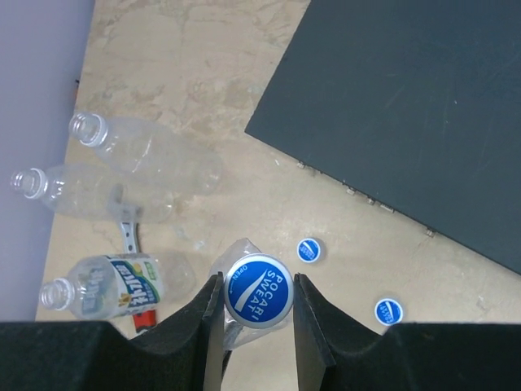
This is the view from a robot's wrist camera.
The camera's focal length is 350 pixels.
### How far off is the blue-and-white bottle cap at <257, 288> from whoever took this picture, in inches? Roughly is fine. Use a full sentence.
The estimated depth of the blue-and-white bottle cap at <257, 288> from the camera is 5 inches.

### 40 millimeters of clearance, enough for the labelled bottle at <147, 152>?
no

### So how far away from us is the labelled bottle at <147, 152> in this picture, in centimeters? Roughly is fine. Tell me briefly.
The labelled bottle at <147, 152> sits 37 centimeters from the camera.

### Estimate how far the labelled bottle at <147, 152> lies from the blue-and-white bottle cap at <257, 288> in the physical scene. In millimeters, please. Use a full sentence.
Between the blue-and-white bottle cap at <257, 288> and the labelled bottle at <147, 152>, the distance is 283 millimeters.

